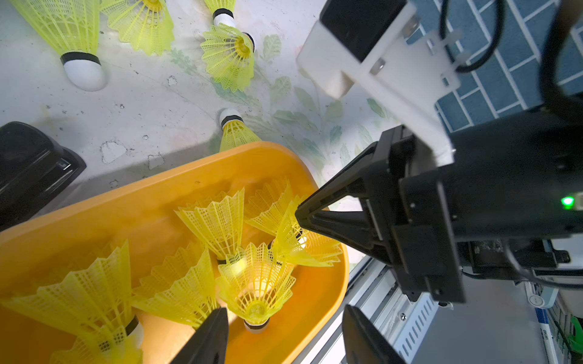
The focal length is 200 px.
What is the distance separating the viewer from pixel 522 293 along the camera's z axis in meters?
0.500

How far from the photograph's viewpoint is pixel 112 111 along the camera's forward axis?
19.9cm

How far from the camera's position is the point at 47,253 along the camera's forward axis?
0.430ft

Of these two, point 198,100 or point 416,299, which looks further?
point 416,299

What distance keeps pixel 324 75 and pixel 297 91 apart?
9.62 inches

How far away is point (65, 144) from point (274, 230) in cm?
19.7

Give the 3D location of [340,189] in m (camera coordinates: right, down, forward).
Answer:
(0.036, -0.003, 0.134)

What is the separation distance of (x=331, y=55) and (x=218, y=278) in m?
0.178

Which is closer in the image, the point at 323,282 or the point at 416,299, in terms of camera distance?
the point at 323,282

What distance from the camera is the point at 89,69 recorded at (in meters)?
0.182

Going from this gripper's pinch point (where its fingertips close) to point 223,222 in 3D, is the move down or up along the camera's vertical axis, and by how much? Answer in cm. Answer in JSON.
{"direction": "up", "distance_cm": 2.7}

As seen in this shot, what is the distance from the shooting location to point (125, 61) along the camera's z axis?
215 mm

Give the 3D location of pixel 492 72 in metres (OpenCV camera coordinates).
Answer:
(0.433, -0.239, 0.427)

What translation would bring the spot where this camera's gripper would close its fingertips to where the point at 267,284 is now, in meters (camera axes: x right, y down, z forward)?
(-0.017, 0.028, 0.093)

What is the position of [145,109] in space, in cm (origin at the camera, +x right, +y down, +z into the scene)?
(-14.6, -8.2, 21.3)

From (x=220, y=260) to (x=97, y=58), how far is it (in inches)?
8.09

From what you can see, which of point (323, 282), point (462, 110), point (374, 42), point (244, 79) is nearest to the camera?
point (374, 42)

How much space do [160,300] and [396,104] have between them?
0.598 feet

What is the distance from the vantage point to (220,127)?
245mm

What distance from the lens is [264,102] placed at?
0.282m

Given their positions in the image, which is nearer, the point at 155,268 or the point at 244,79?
the point at 155,268

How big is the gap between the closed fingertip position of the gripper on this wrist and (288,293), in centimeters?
10.3

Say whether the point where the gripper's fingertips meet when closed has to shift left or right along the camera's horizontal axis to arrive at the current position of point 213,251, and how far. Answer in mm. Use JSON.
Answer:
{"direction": "left", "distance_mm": 63}

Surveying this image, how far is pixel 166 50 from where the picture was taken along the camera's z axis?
0.235 m

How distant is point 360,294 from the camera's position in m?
0.280

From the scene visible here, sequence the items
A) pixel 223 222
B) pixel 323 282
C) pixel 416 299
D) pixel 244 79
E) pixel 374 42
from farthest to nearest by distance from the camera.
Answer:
pixel 416 299, pixel 244 79, pixel 323 282, pixel 223 222, pixel 374 42

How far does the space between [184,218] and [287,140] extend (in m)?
0.171
